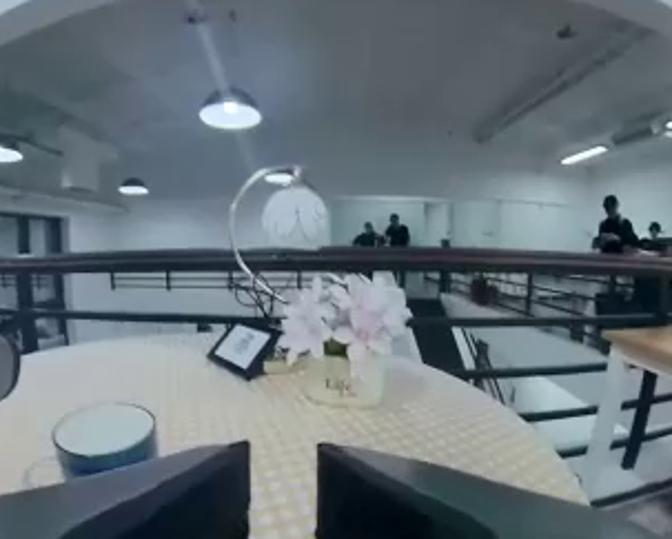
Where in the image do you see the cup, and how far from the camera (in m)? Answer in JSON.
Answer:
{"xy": [105, 440], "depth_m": 0.175}

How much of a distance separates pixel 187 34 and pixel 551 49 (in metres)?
3.65

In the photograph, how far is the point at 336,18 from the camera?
2691 mm

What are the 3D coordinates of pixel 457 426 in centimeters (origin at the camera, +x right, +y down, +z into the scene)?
(16.9, 20.9, 42.1)

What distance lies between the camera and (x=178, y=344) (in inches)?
28.49

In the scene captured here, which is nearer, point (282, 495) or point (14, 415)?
point (282, 495)

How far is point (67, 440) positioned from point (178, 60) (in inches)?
152.88

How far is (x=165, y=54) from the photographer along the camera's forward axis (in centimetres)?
279.5

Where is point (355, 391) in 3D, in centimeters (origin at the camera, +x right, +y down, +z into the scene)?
(3.2, 17.7, 47.1)

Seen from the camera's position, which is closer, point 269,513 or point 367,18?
point 269,513

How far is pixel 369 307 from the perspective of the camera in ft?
1.45

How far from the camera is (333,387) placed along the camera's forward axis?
47.4cm

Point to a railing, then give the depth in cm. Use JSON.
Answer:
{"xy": [575, 271], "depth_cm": 106.3}

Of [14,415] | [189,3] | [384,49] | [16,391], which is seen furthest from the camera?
[384,49]

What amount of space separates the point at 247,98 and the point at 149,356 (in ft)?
7.97

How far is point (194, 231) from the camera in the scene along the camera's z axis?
17.592 feet

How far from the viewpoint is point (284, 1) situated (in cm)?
240.2

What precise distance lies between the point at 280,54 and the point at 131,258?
3.09 m

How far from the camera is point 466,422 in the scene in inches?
17.01

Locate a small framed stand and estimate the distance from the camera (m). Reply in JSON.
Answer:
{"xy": [242, 349], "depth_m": 0.604}
